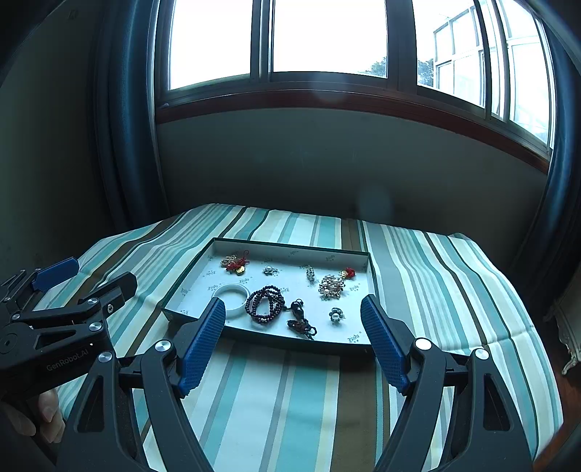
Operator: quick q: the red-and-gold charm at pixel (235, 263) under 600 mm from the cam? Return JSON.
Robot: {"value": true}
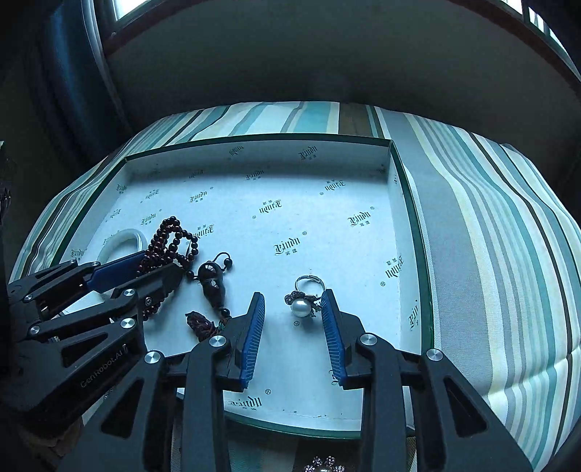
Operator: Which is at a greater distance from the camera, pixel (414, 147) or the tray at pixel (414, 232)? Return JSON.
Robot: {"value": "pixel (414, 147)"}
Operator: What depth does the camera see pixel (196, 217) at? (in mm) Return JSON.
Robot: {"value_mm": 184}
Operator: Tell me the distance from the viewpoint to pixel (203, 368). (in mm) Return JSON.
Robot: {"value_mm": 61}
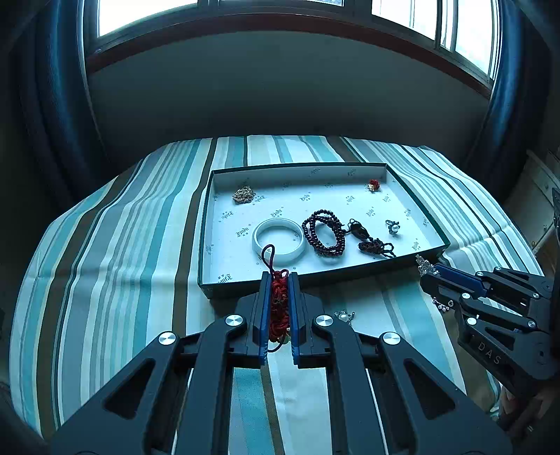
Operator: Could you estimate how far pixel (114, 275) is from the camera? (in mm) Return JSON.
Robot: {"value_mm": 225}
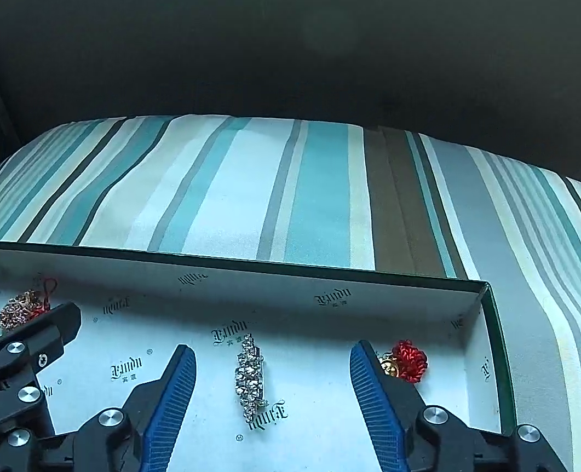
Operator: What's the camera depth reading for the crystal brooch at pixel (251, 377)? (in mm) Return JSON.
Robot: {"value_mm": 143}
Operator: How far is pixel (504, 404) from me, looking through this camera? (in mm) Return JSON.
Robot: {"value_mm": 107}
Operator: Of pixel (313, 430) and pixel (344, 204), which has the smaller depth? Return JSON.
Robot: {"value": "pixel (313, 430)"}
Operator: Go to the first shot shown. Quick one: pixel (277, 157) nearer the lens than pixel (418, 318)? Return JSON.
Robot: {"value": false}
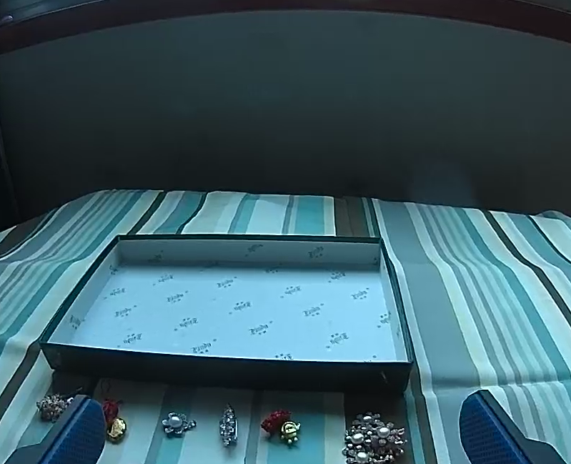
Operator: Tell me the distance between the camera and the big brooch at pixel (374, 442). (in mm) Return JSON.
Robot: {"value_mm": 290}
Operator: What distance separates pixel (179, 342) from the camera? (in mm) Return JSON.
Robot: {"value_mm": 400}
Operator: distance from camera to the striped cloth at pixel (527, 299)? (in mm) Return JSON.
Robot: {"value_mm": 454}
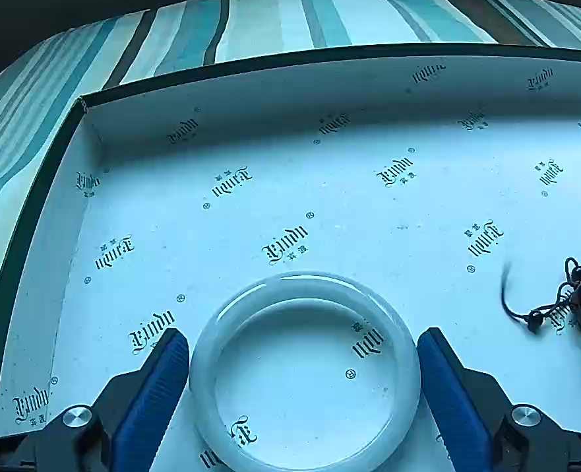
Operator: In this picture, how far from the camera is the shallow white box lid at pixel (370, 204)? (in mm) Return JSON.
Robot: {"value_mm": 161}
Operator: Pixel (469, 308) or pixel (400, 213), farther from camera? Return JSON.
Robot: {"value": "pixel (400, 213)"}
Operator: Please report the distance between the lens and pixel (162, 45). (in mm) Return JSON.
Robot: {"value_mm": 314}
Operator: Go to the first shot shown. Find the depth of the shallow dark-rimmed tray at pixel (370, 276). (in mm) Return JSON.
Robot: {"value_mm": 383}
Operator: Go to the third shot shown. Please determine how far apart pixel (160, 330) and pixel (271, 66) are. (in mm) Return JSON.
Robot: {"value_mm": 776}
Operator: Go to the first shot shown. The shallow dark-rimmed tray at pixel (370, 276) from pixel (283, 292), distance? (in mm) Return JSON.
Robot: {"value_mm": 159}
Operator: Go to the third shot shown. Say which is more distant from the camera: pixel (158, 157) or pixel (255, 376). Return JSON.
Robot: {"value": "pixel (158, 157)"}
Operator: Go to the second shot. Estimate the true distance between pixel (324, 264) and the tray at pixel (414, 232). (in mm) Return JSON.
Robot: {"value_mm": 62}
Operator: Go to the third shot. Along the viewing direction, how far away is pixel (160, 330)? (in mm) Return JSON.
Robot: {"value_mm": 189}
